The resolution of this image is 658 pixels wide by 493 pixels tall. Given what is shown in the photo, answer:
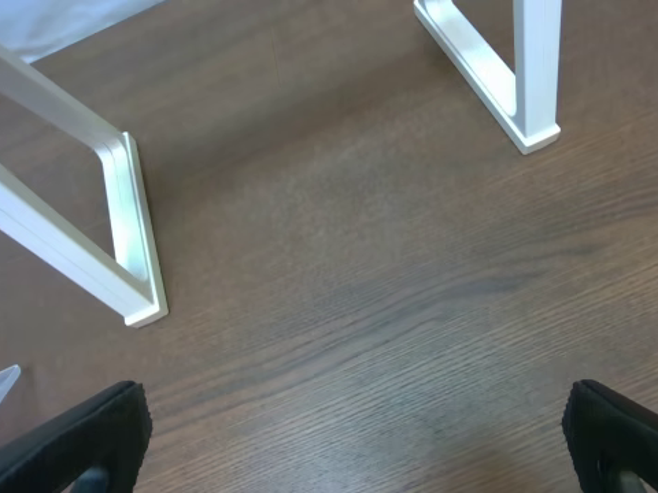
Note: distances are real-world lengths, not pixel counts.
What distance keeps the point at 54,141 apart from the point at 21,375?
0.209 m

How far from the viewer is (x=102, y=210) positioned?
0.365 meters

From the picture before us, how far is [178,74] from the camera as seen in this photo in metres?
0.411

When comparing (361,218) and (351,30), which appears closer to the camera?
(361,218)

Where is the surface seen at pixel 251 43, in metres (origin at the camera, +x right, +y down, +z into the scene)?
(-0.068, -0.182, 0.404)

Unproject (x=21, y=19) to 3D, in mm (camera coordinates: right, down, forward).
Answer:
(-290, -215, 441)

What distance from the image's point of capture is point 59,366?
314mm

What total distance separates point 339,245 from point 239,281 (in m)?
0.072

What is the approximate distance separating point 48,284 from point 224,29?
10.52 inches

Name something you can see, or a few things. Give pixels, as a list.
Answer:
- pipette stand (125,260)

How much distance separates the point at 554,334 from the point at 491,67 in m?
0.187

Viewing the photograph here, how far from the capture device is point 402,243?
28.7 cm

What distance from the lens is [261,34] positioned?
0.406 m

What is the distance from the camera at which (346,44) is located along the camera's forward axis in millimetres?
375

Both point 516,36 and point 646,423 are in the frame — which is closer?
point 646,423

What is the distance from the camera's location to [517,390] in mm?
233

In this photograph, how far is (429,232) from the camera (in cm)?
28.5

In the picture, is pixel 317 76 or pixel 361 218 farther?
pixel 317 76
